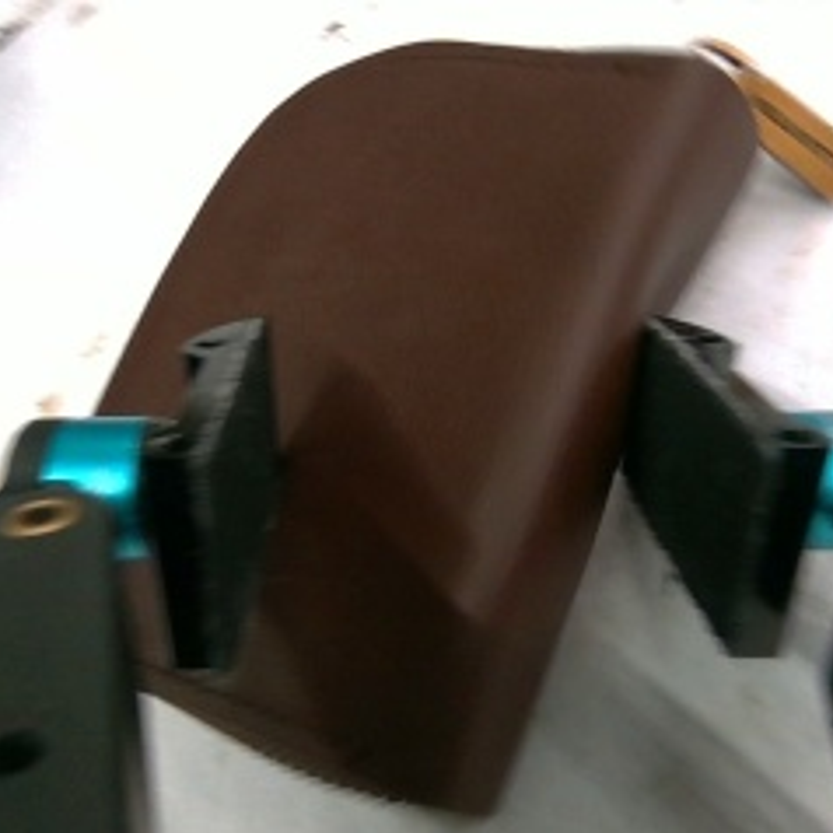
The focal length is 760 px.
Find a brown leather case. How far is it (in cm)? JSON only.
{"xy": [460, 215], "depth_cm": 11.0}
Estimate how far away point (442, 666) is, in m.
0.088
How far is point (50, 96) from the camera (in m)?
0.252
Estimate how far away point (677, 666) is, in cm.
9.6
